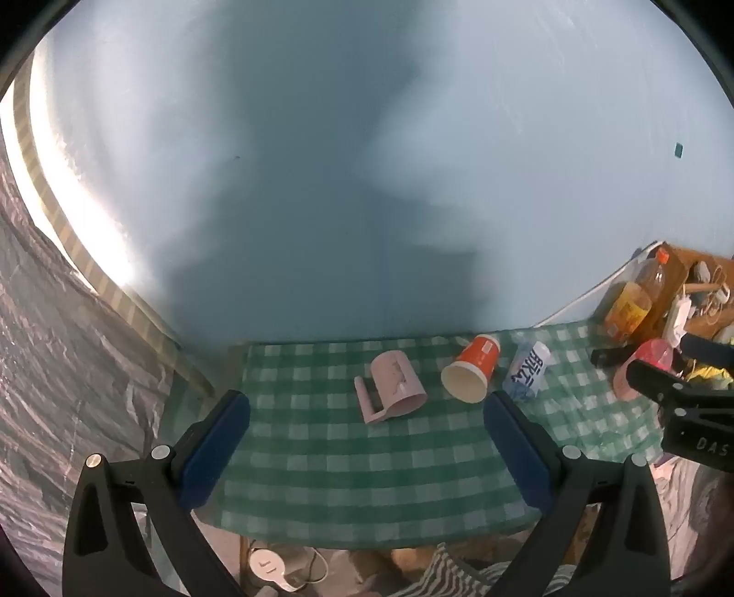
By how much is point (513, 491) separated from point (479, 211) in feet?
1.452

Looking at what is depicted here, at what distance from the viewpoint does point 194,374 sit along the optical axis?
565 mm

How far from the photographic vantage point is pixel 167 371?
0.544 metres

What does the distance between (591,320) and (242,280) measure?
78.1 cm

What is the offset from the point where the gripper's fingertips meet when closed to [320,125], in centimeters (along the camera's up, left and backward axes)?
(24.7, 5.1, -14.3)

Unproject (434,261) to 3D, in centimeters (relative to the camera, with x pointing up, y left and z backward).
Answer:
(7.3, -10.8, -42.8)

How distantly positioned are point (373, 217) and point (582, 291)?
47.3cm

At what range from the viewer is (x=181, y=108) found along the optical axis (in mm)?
229

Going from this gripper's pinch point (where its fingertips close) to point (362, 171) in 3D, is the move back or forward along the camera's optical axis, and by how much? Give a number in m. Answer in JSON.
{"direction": "forward", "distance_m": 0.190}

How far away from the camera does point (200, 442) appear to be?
0.071 metres

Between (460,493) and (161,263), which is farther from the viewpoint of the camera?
(161,263)

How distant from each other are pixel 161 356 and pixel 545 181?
774 millimetres

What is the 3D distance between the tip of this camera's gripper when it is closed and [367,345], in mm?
432

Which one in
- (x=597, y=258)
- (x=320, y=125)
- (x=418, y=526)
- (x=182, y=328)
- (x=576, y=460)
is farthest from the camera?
(x=182, y=328)

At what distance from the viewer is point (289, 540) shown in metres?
0.319

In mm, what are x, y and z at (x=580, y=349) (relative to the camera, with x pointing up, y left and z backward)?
(-91, -486, -495)

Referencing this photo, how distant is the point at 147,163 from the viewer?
275mm

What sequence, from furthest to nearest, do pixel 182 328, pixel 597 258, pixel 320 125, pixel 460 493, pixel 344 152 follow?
pixel 182 328
pixel 597 258
pixel 460 493
pixel 344 152
pixel 320 125

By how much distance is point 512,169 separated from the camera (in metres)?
0.305

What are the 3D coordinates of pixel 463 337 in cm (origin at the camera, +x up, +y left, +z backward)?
(-5.9, -20.1, -55.3)

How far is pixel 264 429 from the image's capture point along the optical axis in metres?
0.453

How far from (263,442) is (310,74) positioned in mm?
549

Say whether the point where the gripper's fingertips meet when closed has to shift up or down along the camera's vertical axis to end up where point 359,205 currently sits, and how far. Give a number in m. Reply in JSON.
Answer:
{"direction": "up", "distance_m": 0.172}

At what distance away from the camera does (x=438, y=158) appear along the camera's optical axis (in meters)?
0.304

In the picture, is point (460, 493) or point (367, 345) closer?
point (460, 493)

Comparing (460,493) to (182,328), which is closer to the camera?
(460,493)

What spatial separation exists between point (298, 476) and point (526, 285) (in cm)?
52.3
